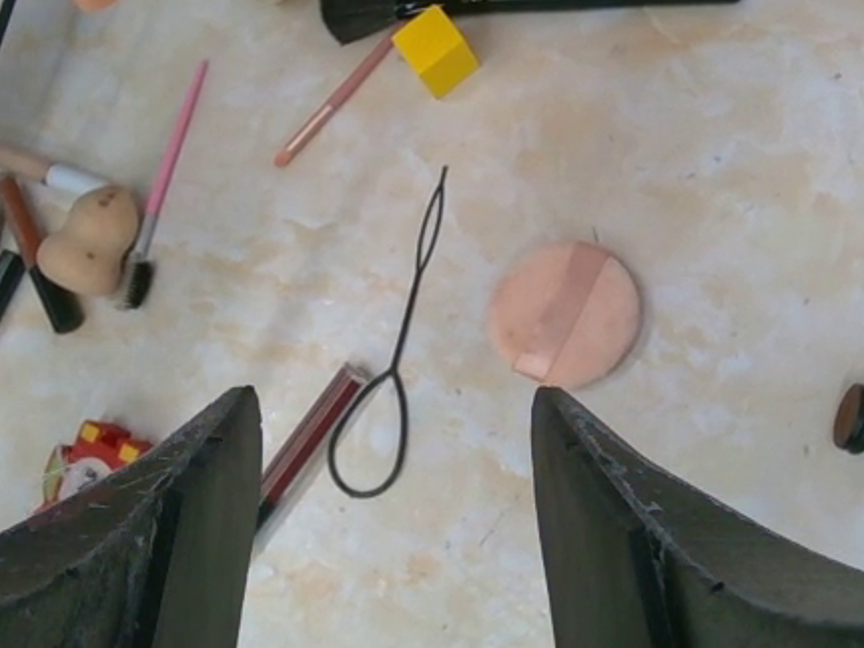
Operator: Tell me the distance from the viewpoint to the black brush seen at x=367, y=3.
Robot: 40.4 cm
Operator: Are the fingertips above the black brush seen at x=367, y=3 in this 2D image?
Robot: no
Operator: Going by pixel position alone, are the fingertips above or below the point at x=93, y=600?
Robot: above
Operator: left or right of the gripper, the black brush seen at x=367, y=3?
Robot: left
